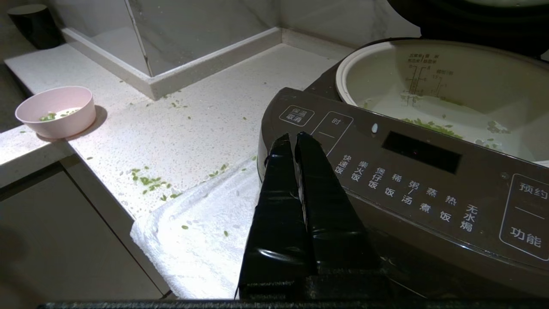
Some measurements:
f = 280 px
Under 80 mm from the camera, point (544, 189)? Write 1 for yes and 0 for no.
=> 0
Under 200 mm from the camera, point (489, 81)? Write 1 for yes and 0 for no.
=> 0
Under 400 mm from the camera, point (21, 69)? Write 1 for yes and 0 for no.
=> 0
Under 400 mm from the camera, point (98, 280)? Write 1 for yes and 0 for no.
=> 0
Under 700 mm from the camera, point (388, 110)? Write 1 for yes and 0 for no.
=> 1
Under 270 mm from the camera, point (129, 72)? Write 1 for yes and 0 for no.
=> 0
